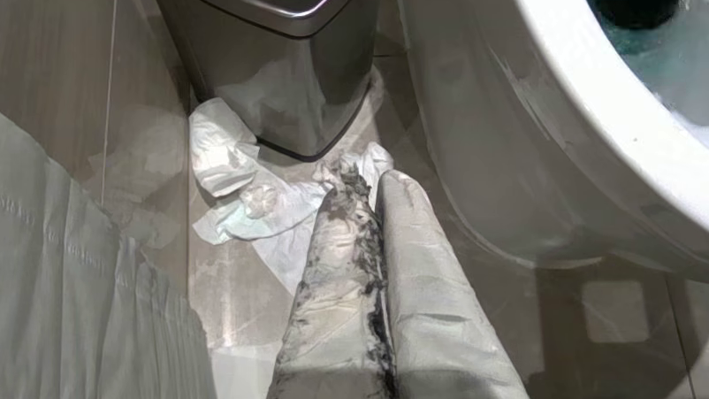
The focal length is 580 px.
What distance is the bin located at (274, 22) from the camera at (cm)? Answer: approximately 54.1 centimetres
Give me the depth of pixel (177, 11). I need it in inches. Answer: approximately 24.2 inches
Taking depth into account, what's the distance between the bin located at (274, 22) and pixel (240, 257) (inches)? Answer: approximately 13.2 inches
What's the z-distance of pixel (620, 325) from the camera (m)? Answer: approximately 0.753 metres
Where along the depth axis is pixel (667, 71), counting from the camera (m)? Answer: approximately 0.565 metres
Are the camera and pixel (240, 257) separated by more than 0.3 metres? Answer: yes
